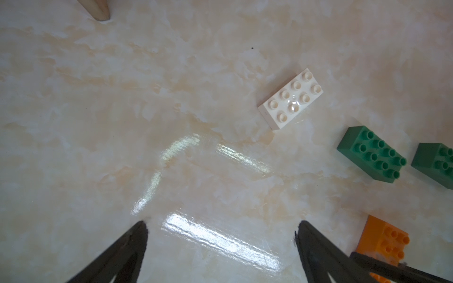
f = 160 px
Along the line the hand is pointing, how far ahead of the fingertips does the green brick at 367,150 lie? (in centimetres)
Approx. 9.0 centimetres.
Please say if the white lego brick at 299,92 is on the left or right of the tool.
Right, no doubt.
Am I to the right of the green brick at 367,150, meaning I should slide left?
No.
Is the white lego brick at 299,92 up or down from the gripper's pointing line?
It's up.
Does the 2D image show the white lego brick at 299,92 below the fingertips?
No.
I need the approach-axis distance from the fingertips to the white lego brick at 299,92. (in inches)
4.3 inches in the pointing direction.
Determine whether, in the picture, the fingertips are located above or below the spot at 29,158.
In the picture, the fingertips are below the spot at 29,158.
